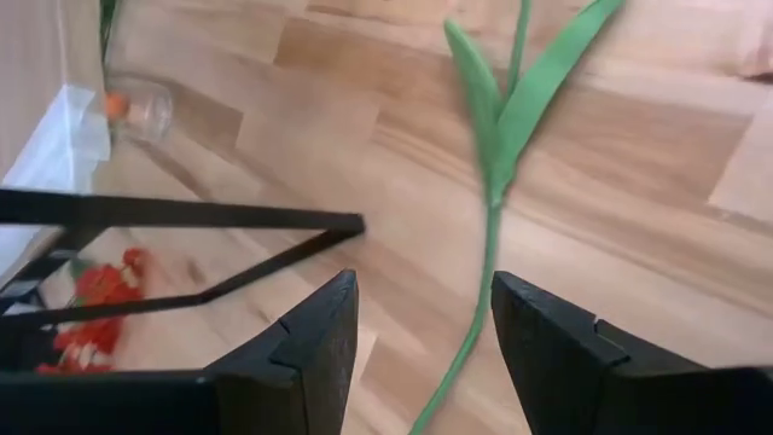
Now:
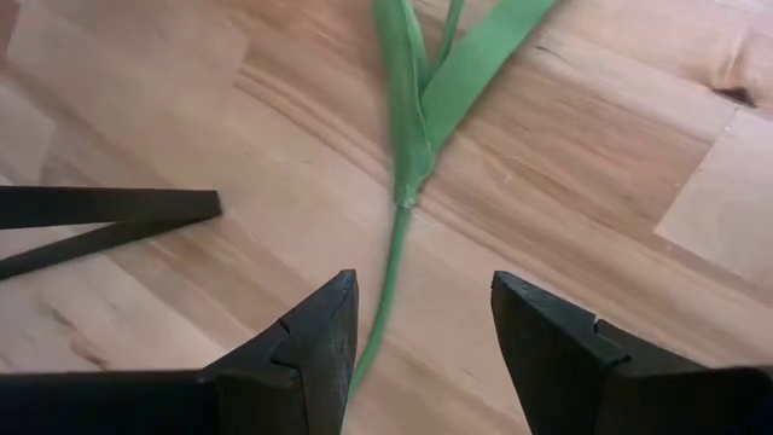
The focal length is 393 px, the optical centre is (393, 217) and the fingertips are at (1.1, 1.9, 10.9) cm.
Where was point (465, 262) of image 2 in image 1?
[546, 247]
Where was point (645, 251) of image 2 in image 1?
[703, 221]
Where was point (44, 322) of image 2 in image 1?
[253, 319]
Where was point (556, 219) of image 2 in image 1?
[617, 203]
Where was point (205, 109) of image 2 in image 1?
[353, 159]
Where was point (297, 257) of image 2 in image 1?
[421, 257]
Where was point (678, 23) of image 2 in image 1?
[699, 33]
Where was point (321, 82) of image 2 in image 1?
[429, 129]
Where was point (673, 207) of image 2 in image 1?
[722, 180]
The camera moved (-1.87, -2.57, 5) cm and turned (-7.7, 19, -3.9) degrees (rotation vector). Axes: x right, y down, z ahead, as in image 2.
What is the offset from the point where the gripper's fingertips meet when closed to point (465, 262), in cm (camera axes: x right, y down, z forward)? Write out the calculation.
In image 1: (546, 247)
Lens distortion: small
Without the rotation = (546, 247) rotated by (7.7, -19, 3.9) degrees = (408, 199)
Parallax in y = 199 - 262 = -63 px
Pixels from centre = 199 - 217 = -18 px
Depth = (focal length * move down - pixels from centre * move ahead) / parallax = (393 * (-2.57) - (-18) * 5) / (-63) = (-1010.01 - (-90)) / (-63) = -920.01 / (-63) = 14.6 cm
Right of the camera = (x - centre x) * depth / focal length = (465 - 393) * 14.6 / 393 = 2.7 cm
Down from the camera = (y - centre y) * depth / focal length = (262 - 217) * 14.6 / 393 = 1.7 cm
Offset = (right, down, depth) - fingertips = (2.7, 1.7, 14.6) - (1.1, 1.9, 10.9) = (1.6, -0.2, 3.7) cm
Between the fingers? no
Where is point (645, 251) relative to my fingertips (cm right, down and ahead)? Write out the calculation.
In image 1: (703, 221)
Lens distortion: small
Without the rotation = (703, 221) rotated by (7.7, -19, 3.9) degrees = (532, 185)
Parallax in x = 532 - 645 = -113 px
Pixels from centre = 532 - 393 = 139 px
Depth = (focal length * move right - pixels from centre * move ahead) / parallax = (393 * (-1.87) - 139 * 5) / (-113) = (-734.91 - 695) / (-113) = -1429.91 / (-113) = 12.7 cm
Right of the camera = (x - centre x) * depth / focal length = (645 - 393) * 12.7 / 393 = 8.1 cm
Down from the camera = (y - centre y) * depth / focal length = (251 - 217) * 12.7 / 393 = 1.1 cm
Offset = (right, down, depth) - fingertips = (8.1, 1.1, 12.7) - (1.1, 1.9, 10.9) = (7.0, -0.8, 1.8) cm
Between the fingers? no
